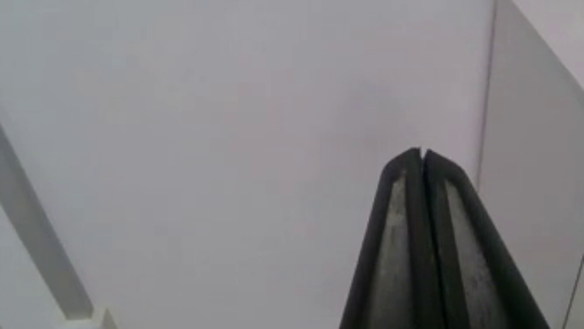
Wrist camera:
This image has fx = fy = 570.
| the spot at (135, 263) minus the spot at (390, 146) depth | 10.5 cm |
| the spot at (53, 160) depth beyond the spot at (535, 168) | 19.4 cm |
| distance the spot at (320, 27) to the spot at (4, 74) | 29.4 cm |
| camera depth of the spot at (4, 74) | 57.4 cm |
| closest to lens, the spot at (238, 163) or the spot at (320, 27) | The spot at (320, 27) |
